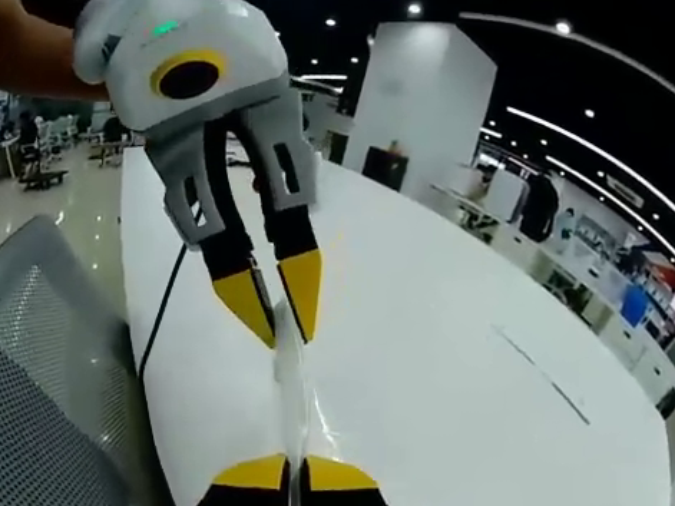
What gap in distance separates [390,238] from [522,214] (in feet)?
6.278

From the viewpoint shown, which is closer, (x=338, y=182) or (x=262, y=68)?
(x=262, y=68)

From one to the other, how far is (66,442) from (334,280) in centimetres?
43.7

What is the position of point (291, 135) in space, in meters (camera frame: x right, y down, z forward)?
(-0.022, -0.062, 0.147)

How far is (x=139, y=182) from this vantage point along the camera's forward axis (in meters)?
0.736

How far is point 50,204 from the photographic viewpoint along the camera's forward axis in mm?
2298

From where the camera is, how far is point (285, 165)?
0.150 meters

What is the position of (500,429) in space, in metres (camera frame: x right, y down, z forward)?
(0.220, 0.207, 0.297)

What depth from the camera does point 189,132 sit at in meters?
0.136

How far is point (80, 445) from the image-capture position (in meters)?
0.127

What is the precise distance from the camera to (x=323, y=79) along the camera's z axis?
4.911m

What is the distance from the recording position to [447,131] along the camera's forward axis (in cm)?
259.7

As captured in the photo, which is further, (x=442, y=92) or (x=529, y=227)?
(x=442, y=92)

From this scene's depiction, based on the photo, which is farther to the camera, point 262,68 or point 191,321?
point 191,321

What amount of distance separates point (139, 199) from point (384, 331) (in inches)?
24.83

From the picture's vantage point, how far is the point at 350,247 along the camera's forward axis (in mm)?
656

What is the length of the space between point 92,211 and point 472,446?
3385 millimetres

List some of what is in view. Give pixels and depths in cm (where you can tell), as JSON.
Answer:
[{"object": "dark cable", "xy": [166, 294]}, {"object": "bag", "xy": [291, 386]}, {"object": "table", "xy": [450, 400], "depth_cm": 32.3}]
